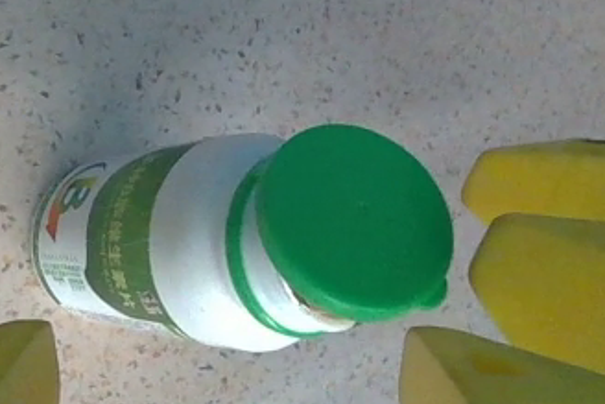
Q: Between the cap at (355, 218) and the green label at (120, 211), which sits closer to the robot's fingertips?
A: The cap.
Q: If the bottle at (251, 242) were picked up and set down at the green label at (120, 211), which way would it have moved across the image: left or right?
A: Left.
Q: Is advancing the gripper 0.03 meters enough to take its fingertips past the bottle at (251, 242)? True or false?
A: False.
